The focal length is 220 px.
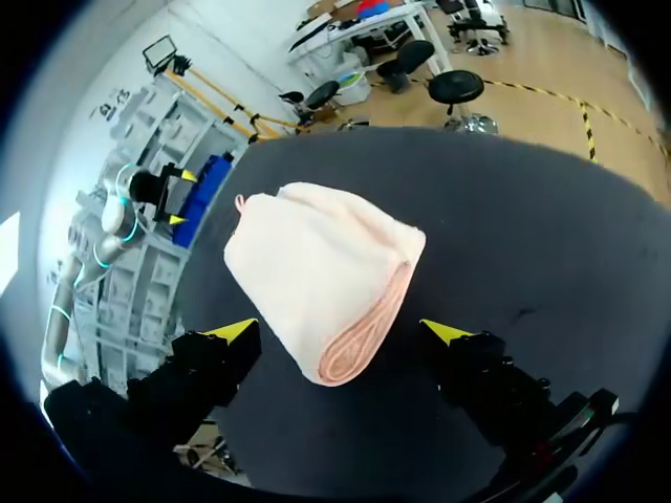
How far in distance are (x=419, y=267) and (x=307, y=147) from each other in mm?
382

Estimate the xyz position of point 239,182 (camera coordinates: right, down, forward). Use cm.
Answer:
(-33.7, -22.1, 66.1)

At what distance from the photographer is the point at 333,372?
18.6 centimetres

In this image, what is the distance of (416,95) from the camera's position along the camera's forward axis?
1.365 metres

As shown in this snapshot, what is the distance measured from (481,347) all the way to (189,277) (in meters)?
0.887

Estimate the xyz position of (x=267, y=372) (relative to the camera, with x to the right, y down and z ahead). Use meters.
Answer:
(-0.111, 0.190, 0.288)

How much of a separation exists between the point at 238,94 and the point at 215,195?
3.976ft

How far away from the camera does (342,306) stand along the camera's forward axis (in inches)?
7.90

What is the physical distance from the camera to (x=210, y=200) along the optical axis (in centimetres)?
181.9

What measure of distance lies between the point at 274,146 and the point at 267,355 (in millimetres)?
567

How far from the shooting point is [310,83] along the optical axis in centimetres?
223.7

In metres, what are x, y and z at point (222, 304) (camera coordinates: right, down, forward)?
(-0.271, 0.127, 0.446)

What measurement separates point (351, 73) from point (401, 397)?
2685mm

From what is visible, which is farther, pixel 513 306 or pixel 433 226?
pixel 433 226

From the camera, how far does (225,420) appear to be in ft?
1.024

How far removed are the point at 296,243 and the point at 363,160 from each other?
16.8 cm

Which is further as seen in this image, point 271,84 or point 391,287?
point 271,84

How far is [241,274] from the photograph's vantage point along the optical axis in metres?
0.354

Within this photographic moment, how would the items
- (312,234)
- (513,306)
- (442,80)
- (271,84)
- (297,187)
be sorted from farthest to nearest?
(271,84)
(442,80)
(297,187)
(312,234)
(513,306)

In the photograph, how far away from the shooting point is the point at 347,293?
204 mm

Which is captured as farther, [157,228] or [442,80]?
[157,228]

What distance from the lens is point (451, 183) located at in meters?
0.226

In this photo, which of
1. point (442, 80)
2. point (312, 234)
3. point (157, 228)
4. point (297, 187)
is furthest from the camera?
point (157, 228)
